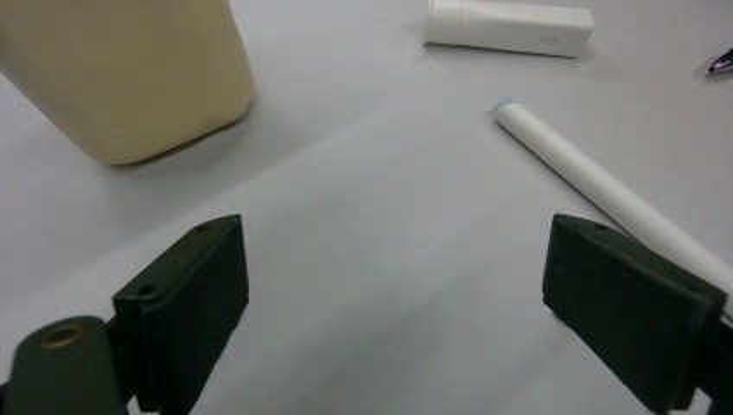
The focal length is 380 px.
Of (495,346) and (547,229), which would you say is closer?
(495,346)

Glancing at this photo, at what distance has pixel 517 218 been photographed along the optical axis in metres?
0.155

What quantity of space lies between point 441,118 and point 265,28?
0.135 m

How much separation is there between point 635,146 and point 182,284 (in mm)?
198

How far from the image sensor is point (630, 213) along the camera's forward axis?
0.145 meters

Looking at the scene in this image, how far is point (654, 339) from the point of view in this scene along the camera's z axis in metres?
0.067

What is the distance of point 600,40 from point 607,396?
0.203 meters

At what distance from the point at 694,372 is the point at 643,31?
241 millimetres

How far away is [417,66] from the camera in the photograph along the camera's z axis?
0.702 feet

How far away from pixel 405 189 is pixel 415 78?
0.077 metres

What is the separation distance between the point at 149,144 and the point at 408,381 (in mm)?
146

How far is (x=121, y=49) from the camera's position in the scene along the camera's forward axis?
0.132 m

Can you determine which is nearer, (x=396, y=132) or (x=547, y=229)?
(x=547, y=229)

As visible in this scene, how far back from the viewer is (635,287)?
7.0cm

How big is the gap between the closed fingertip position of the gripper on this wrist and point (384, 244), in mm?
38

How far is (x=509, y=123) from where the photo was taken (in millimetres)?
177

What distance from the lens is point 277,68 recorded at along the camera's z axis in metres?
0.217

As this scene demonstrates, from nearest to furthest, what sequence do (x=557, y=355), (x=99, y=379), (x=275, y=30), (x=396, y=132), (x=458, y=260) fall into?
(x=99, y=379) < (x=557, y=355) < (x=458, y=260) < (x=396, y=132) < (x=275, y=30)

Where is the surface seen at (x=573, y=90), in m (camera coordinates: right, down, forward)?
(0.110, -0.062, 0.199)

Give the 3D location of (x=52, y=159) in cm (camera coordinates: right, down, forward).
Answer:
(-15.3, -2.3, 18.2)

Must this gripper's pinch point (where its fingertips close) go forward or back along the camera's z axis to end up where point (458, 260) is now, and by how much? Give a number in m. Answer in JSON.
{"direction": "forward", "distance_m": 0.032}

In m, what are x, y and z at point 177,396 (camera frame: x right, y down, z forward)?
(-0.033, 0.033, 0.066)

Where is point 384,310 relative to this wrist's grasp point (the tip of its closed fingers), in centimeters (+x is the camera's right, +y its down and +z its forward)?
(-0.3, 2.9, 2.2)

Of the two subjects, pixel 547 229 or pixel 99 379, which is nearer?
pixel 99 379

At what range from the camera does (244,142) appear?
184mm

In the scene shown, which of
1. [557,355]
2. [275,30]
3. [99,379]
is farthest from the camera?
[275,30]

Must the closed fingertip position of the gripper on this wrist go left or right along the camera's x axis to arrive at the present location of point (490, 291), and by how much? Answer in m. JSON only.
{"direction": "right", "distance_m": 0.036}
